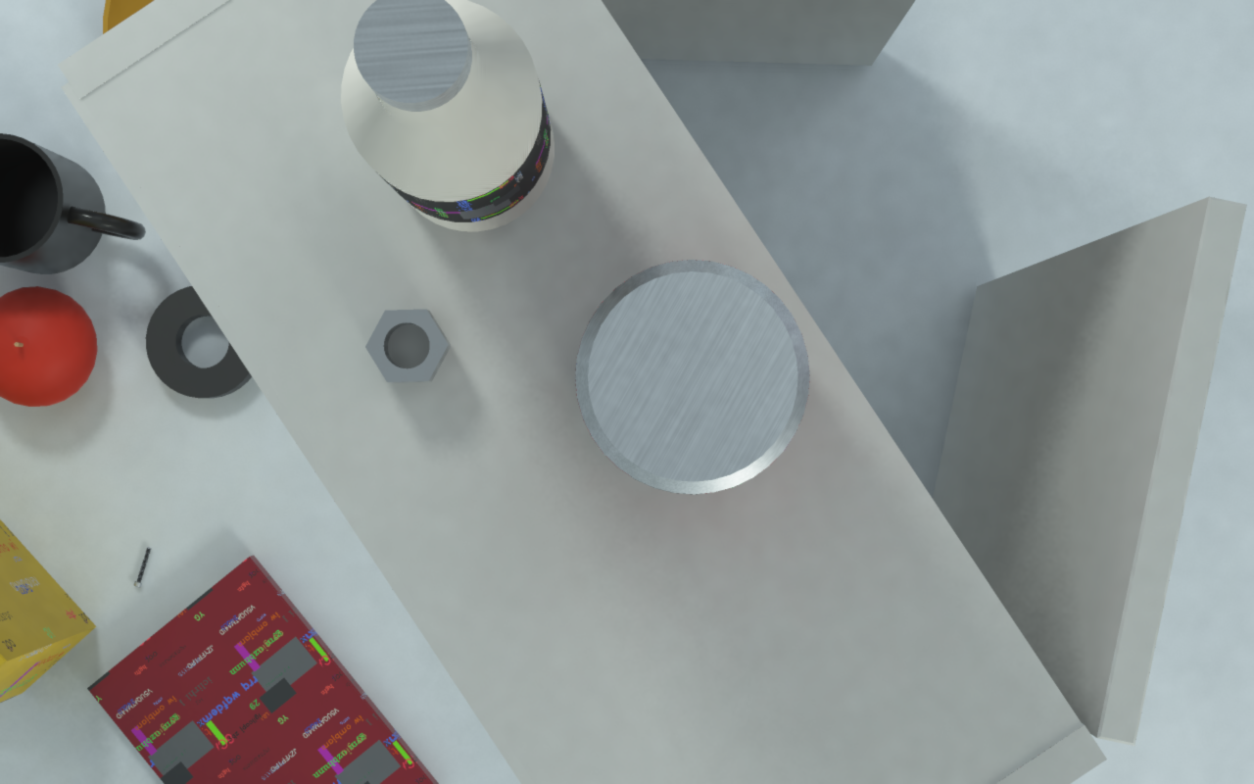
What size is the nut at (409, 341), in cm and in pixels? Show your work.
Actual size ≈ 2.9 cm
Edges: (389, 381), (427, 309)
Size in the image = √((427 - 389)² + (381 - 309)²) = 81 px
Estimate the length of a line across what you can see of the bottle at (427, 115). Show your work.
Actual size ≈ 6.5 cm
Edges: (343, 115), (548, 115)
Size in the image = 548 - 343 = 205 px
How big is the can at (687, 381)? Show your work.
Actual size ≈ 7.3 cm
Edges: (610, 459), (774, 294)
Size in the image = √((774 - 610)² + (459 - 294)²) = 233 px
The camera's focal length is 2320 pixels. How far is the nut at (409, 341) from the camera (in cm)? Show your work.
Distance = focal length × actual size / size in the image = 2320 × 2.9 / 81 = 83.1 cm
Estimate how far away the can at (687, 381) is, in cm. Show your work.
Distance = focal length × actual size / size in the image = 2320 × 7.3 / 233 = 72.7 cm
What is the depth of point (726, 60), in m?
1.400
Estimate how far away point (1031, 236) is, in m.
1.406
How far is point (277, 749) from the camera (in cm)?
138.6
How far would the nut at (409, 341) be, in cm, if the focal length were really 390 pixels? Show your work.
Distance = focal length × actual size / size in the image = 390 × 2.9 / 81 = 14.0 cm
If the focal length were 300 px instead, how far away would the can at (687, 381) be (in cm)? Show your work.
Distance = focal length × actual size / size in the image = 300 × 7.3 / 233 = 9.4 cm
